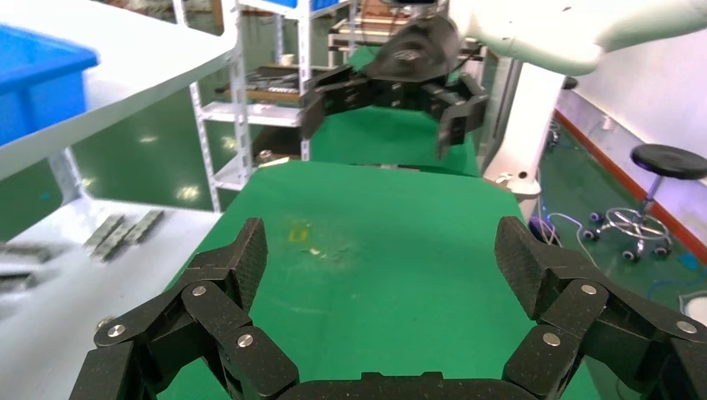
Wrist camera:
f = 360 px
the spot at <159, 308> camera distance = 101 millimeters
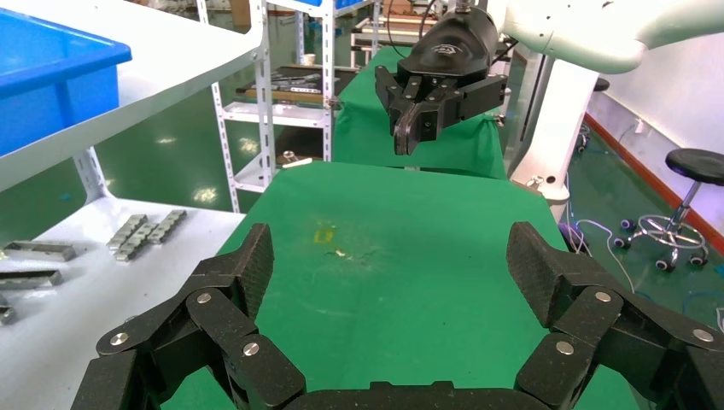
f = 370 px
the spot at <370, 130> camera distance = 1426 millimeters
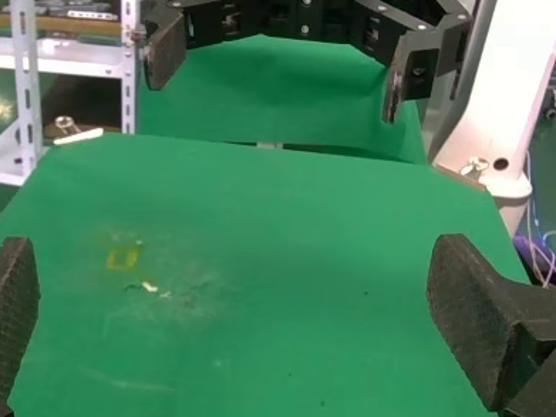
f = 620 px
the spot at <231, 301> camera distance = 622 millimeters
